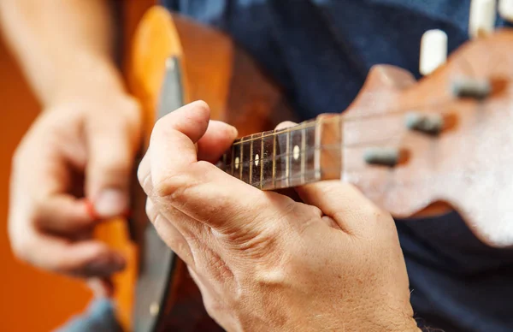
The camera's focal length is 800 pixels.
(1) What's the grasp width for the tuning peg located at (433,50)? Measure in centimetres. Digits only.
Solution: 1.2
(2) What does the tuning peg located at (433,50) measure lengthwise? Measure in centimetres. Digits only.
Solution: 2.0
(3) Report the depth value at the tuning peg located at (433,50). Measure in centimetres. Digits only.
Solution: 34.9
